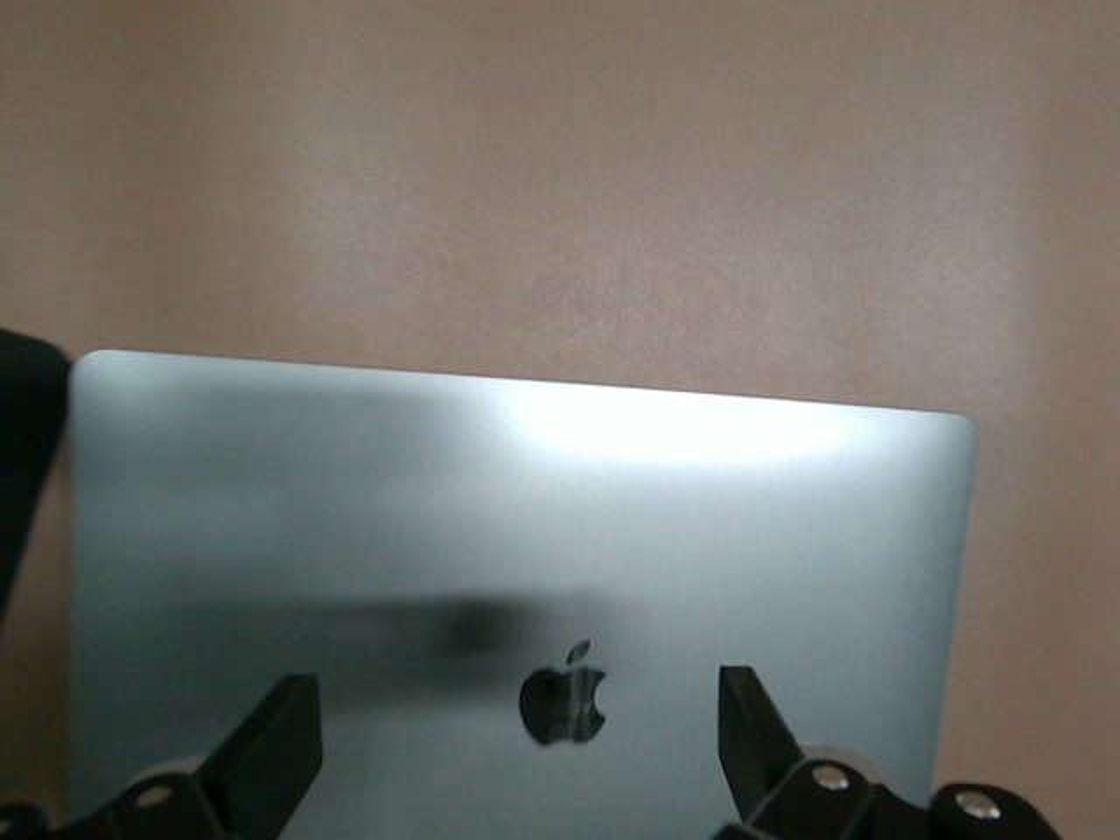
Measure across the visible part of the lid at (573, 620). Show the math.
True size ≈ 30.4 cm
Edge pixels: (74, 584), (947, 648)
Size in pixels = sqrt((947 - 74)^2 + (648 - 584)^2) = 875 px
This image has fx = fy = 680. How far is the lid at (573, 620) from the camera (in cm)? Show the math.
Distance from the camera = focal length * true size / size in pixels = 680 * 30.4 / 875 = 23.6 cm
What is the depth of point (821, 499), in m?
0.246
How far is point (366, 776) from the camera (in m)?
0.224
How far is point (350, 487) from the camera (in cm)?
21.4
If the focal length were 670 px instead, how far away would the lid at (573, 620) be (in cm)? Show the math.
Distance from the camera = focal length * true size / size in pixels = 670 * 30.4 / 875 = 23.3 cm
